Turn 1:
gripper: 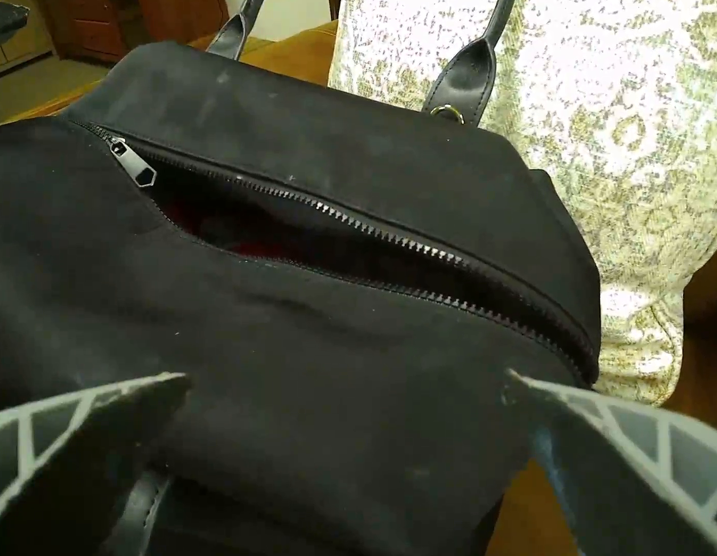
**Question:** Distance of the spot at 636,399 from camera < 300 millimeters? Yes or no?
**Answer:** No

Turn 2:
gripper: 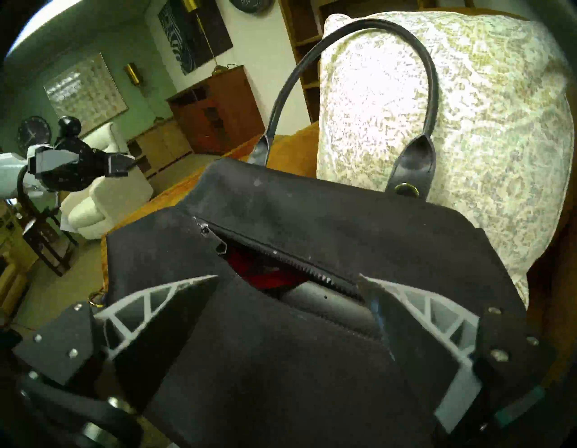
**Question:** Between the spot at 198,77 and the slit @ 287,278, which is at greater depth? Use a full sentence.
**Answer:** Between the spot at 198,77 and the slit @ 287,278, the greater distance from the camera belongs to the spot at 198,77.

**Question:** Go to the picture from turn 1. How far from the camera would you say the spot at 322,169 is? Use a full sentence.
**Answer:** Seen from the camera, the spot at 322,169 lies at a depth of 233 millimeters.

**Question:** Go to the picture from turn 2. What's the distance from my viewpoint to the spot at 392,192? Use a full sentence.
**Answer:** Measured from the camera, the spot at 392,192 is 185 millimeters away.

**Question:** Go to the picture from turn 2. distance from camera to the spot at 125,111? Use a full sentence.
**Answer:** The camera sees the spot at 125,111 at a depth of 3335 millimeters.

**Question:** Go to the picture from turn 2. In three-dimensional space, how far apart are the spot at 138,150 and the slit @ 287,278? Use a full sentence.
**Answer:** The spot at 138,150 and the slit @ 287,278 sit about 4129 millimeters from each other.

